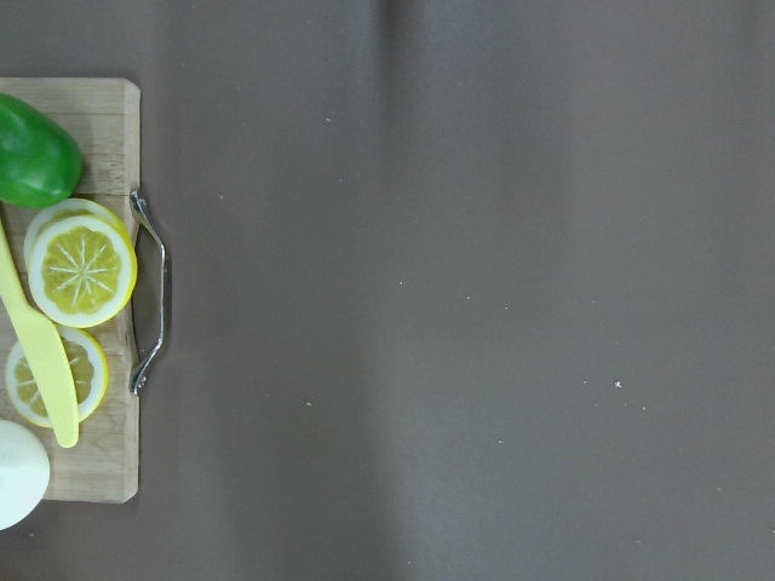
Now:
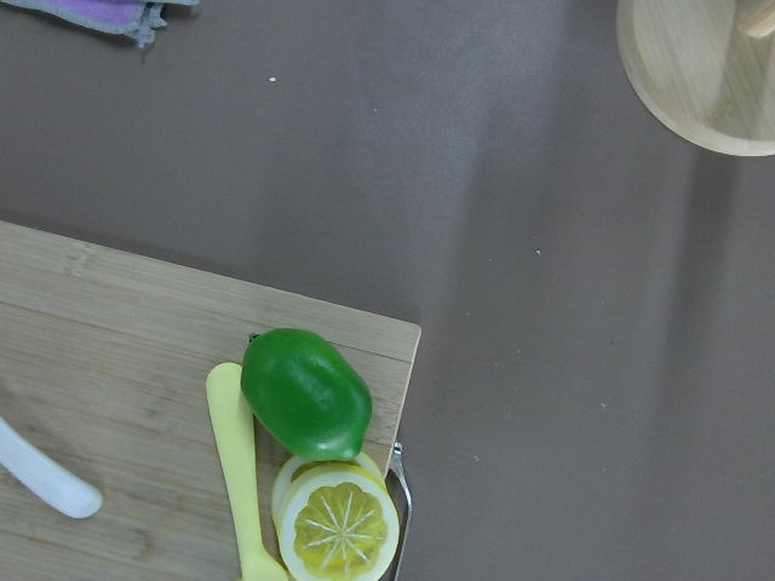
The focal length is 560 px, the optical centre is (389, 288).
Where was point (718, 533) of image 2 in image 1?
[460, 212]
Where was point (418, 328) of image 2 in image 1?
[125, 81]
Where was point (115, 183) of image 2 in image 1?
out of view
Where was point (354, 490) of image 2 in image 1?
[84, 232]
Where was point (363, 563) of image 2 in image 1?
[107, 293]
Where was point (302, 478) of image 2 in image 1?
[40, 234]
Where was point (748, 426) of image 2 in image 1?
[472, 104]
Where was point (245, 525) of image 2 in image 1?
[7, 289]
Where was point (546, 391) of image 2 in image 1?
[271, 117]
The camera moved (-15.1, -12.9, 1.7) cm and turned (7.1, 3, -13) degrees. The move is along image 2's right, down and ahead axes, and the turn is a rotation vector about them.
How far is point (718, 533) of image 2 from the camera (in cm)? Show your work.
Same point in image 1: (460, 212)
Lens distortion: small
Corrected for the turn = (460, 212) rotated by (-7.1, -3, 13) degrees = (437, 296)
Disparity in x = 437 - 718 = -281 px
Pixels from centre = 437 - 389 = 48 px
Depth = (focal length * move right - pixels from centre * move ahead) / disparity = (560 * (-15.1) - 48 * 1.7) / (-281) = (-8456 - 81.6) / (-281) = -8537.6 / (-281) = 30.4 cm
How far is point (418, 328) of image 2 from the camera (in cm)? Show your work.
Same point in image 1: (125, 81)
Lens distortion: small
Corrected for the turn = (125, 81) rotated by (-7.1, -3, 13) degrees = (146, 97)
Disparity in x = 146 - 418 = -272 px
Pixels from centre = 146 - 389 = -243 px
Depth = (focal length * move right - pixels from centre * move ahead) / disparity = (560 * (-15.1) - (-243) * 1.7) / (-272) = (-8456 - (-413.1)) / (-272) = -8042.9 / (-272) = 29.6 cm
